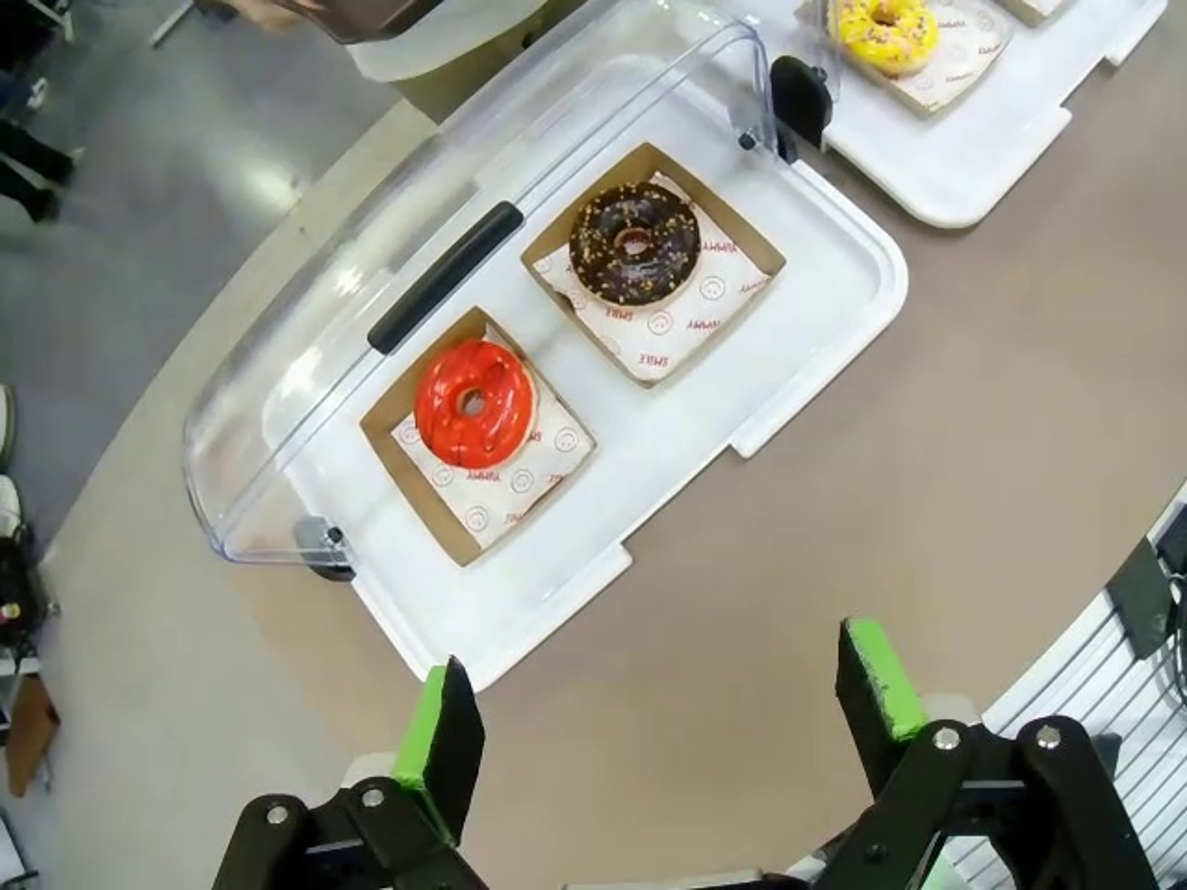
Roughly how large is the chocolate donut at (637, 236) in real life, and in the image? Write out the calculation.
Real size ~ 9.0 cm
Edges: (570, 244), (698, 244)
Size in pixels = 698 - 570 = 128 px
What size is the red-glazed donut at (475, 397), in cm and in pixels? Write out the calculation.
Real size ~ 9.1 cm
Edges: (469, 468), (479, 341)
Size in pixels = sqrt((479 - 469)**2 + (468 - 341)**2) = 127 px
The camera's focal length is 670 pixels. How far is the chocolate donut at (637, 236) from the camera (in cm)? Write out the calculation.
Distance from the camera = focal length * real size / size in pixels = 670 * 9.0 / 128 = 47.1 cm
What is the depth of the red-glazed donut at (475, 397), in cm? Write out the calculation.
Distance from the camera = focal length * real size / size in pixels = 670 * 9.1 / 127 = 48.0 cm
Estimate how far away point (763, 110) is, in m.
0.390
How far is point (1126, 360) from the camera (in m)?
0.383
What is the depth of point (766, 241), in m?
0.431
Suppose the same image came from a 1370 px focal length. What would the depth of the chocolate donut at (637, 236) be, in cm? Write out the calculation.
Distance from the camera = focal length * real size / size in pixels = 1370 * 9.0 / 128 = 96.3 cm
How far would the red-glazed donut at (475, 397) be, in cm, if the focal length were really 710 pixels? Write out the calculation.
Distance from the camera = focal length * real size / size in pixels = 710 * 9.1 / 127 = 50.9 cm
